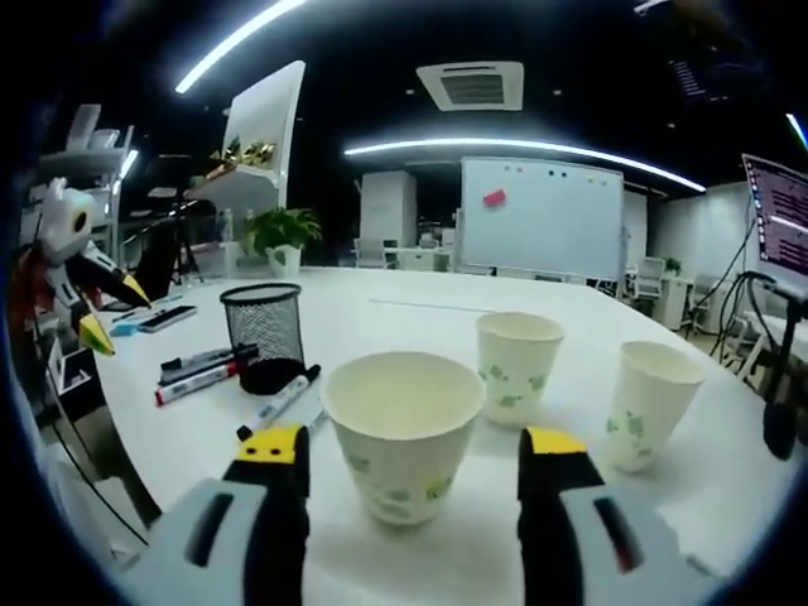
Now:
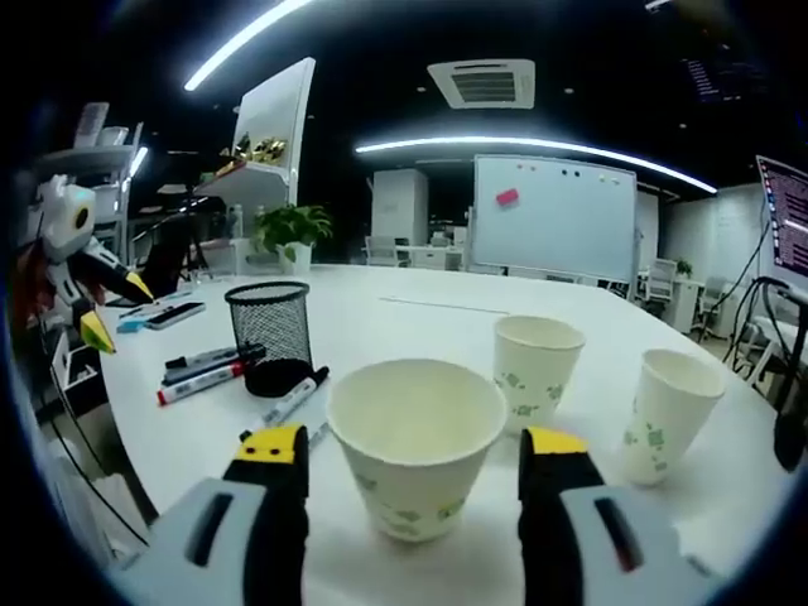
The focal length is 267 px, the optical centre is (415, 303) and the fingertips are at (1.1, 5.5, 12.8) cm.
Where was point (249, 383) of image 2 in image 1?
[244, 381]
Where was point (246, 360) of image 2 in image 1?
[241, 360]
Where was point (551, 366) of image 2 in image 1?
[532, 358]
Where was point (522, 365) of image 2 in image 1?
[504, 358]
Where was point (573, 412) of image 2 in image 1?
[556, 402]
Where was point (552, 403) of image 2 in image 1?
[535, 393]
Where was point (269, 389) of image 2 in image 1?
[263, 387]
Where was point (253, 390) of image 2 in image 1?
[247, 388]
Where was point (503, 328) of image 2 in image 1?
[486, 324]
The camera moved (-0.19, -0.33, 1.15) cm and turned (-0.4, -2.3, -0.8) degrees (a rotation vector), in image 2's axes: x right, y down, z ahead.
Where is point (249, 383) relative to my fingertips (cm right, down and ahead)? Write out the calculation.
In image 1: (244, 381)
Lens distortion: too large to triangulate
Depth by eye ≈ 21.5 cm
Right of the camera ≈ -16.3 cm
Down from the camera ≈ 7.8 cm
Offset = (right, down, depth) − fingertips = (-16.3, 7.8, 21.5) − (1.1, 5.5, 12.8) = (-17.4, 2.3, 8.7) cm
Is that point where the fingertips would close? no
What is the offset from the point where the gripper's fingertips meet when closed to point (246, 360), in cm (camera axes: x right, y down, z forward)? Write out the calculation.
In image 1: (241, 360)
Lens distortion: too large to triangulate
Depth by eye ≈ 20.6 cm
Right of the camera ≈ -15.6 cm
Down from the camera ≈ 5.3 cm
Offset = (right, down, depth) − fingertips = (-15.6, 5.3, 20.6) − (1.1, 5.5, 12.8) = (-16.7, -0.2, 7.8) cm
Is that point where the fingertips would close? no
